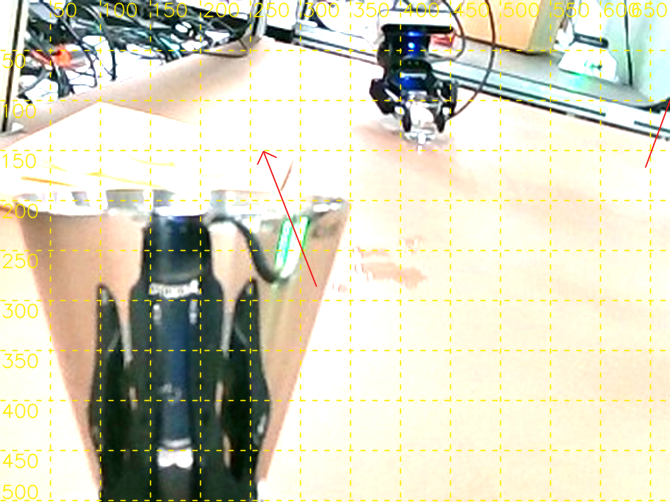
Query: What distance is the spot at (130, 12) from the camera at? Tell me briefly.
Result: Close to 144.8 cm.
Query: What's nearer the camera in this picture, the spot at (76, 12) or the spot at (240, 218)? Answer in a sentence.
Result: The spot at (240, 218) is nearer the lens.
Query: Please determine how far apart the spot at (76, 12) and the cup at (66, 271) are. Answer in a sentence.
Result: My estimate is 134.5 cm.
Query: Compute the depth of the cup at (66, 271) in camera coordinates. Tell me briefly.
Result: Roughly 10.0 cm.
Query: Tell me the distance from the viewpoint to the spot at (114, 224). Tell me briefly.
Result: Depth: 9.5 cm.
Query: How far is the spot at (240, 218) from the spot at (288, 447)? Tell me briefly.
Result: Roughly 32.6 cm.
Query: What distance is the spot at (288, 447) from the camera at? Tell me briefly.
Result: 40.7 cm from the camera.
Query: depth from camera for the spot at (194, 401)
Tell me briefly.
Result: Approximately 10.1 cm.
